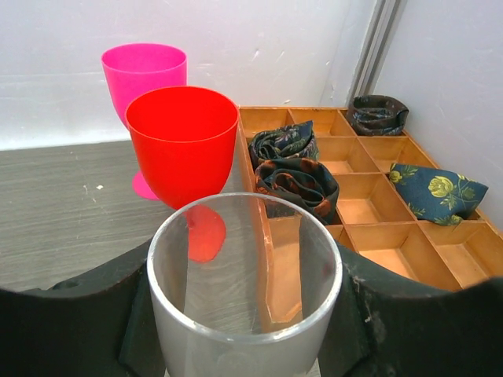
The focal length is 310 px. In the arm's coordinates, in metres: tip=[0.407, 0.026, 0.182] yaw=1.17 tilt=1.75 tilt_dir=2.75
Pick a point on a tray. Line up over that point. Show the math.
Tray: pixel (398, 236)
Where the gripper would land: (231, 365)
Offset right in the image ≈ 0.178 m
Offset up in the image ≈ 0.125 m
Image right, in the arm's axes = (cos(yaw), sin(yaw)) = (cos(1.17), sin(1.17)) = (0.390, 0.921)
Image up, in the arm's axes = (-sin(yaw), cos(yaw)) = (-0.921, 0.390)
Move = offset right × image right + offset up × image up = 0.178 × (0.390, 0.921) + 0.125 × (-0.921, 0.390) = (-0.046, 0.213) m
New position = tip + move = (0.407, 0.026) + (-0.046, 0.213) = (0.361, 0.239) m
Length of the move = √((-0.046)² + 0.213²) = 0.218 m
Lined up before moving (within 0.02 m)? 0.218 ≥ 0.02, so no
